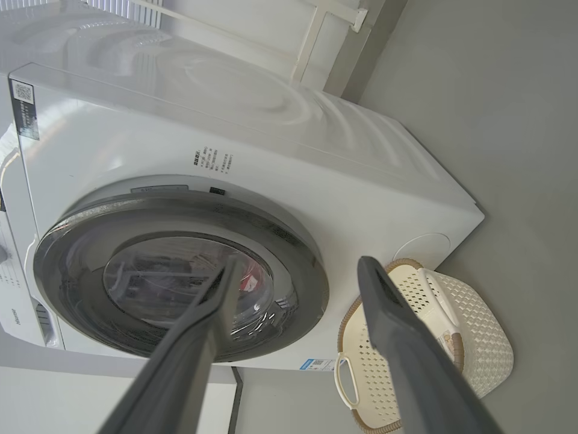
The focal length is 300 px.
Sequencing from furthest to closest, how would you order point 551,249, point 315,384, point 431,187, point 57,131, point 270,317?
point 315,384, point 270,317, point 431,187, point 551,249, point 57,131

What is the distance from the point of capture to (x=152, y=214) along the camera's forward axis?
379 millimetres

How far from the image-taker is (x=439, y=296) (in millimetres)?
434

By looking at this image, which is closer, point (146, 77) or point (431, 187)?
point (146, 77)

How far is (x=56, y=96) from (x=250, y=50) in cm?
96.1

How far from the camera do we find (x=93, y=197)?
393 mm

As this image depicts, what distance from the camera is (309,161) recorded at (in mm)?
413

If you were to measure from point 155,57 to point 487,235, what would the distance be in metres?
0.654

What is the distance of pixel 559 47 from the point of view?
0.450m

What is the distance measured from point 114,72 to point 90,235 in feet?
0.749

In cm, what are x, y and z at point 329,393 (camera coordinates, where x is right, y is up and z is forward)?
(12.6, -55.5, 92.5)

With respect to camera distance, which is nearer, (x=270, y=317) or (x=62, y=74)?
(x=62, y=74)

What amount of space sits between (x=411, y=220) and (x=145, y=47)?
0.551 meters

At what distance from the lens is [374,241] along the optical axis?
0.518 m

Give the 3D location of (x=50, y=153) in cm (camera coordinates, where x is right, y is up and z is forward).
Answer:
(-30.3, 8.1, 36.7)

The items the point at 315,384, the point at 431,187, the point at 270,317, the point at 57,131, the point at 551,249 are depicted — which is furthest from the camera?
the point at 315,384

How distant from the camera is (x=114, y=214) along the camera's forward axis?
0.374 meters

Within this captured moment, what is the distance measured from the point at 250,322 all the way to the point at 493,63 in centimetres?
71.9

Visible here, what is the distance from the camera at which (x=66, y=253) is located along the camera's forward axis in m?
0.421

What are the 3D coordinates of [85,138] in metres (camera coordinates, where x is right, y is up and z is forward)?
(-0.251, 0.097, 0.359)

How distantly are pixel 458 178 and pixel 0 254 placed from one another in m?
0.844

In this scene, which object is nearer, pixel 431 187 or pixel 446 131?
pixel 431 187

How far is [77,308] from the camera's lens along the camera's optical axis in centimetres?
51.5
